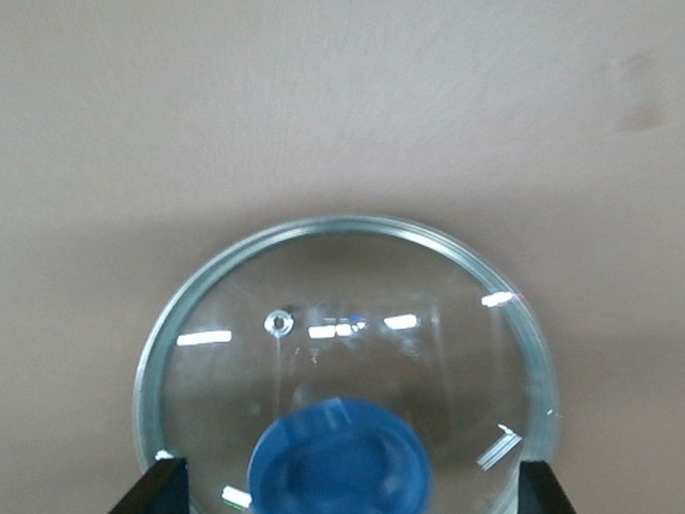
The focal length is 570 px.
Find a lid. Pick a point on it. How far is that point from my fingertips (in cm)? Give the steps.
Where the fingertips would meet: at (356, 472), depth ≈ 16.4 cm
Lid: at (346, 376), depth ≈ 23.6 cm
Forward = object depth - fingertip depth = 23.6 - 16.4 = 7.2 cm
Right of the fingertips ≈ -0.8 cm
Down from the fingertips ≈ -1.3 cm
Total distance = sqrt(forward^2 + right^2 + down^2) = sqrt(7.2^2 + (-0.8)^2 + (-1.3)^2) = 7.4 cm
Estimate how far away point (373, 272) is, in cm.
22.9
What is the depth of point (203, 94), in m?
0.21
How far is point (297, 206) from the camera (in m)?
0.22
